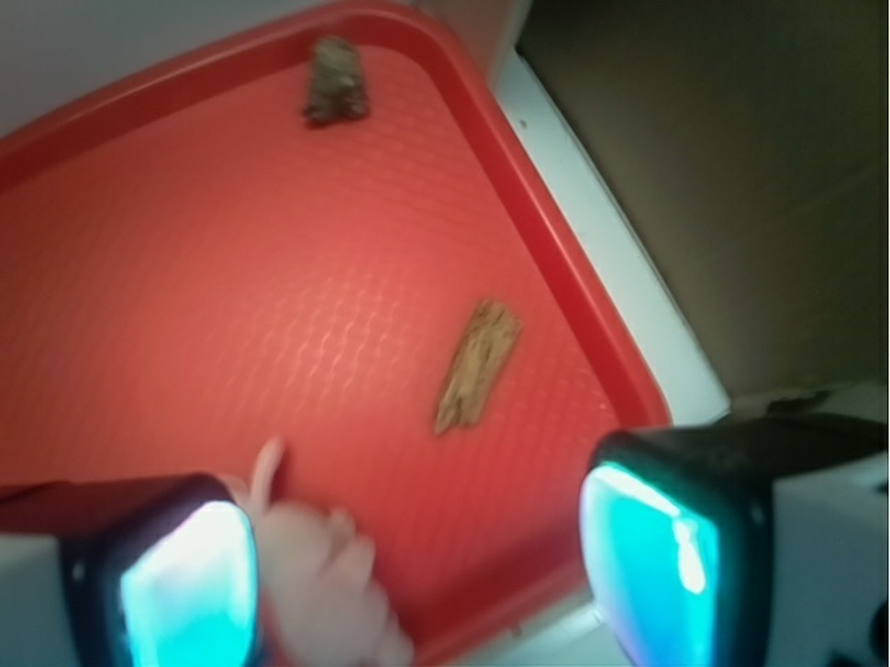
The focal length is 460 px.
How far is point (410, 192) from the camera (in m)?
0.241
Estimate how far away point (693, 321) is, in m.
0.240
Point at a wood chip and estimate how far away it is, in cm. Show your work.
Pixel: (479, 367)
Opposite edges: (447, 431), (505, 305)
Size in pixels = √((505 - 447)² + (431 - 305)²) = 139 px
Physical size ≈ 6.8 cm
Distance = focal length × physical size / size in pixels = 460 × 6.8 / 139 = 22.5 cm
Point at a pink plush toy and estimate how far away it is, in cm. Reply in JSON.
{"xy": [327, 578], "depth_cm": 17.9}
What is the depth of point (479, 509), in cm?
21.5
